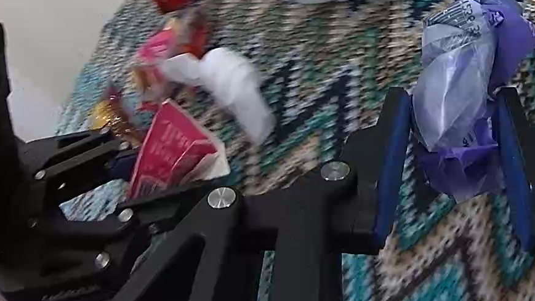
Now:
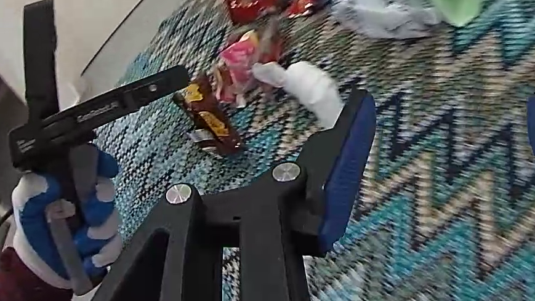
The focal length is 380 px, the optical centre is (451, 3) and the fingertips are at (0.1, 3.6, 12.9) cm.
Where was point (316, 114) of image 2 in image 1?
[239, 117]
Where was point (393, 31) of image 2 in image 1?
out of view
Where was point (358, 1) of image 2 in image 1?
out of view
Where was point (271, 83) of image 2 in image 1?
[186, 81]
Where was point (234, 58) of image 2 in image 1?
[153, 55]
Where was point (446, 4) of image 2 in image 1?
out of view
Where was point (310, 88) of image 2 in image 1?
[226, 83]
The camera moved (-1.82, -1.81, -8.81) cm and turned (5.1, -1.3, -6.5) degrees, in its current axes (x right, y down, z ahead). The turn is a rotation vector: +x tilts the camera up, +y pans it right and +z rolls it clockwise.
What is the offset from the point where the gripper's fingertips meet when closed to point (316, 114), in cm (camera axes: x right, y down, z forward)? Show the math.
Match in image 1: (239, 117)
Lens distortion: too large to triangulate
Estimated depth ≈ 25.7 cm
Right of the camera ≈ -9.9 cm
Down from the camera ≈ 8.1 cm
Offset = (right, down, depth) - fingertips = (-9.9, 8.1, 25.7) - (0.1, 3.6, 12.9) = (-10.0, 4.5, 12.8) cm
Between the fingers? no
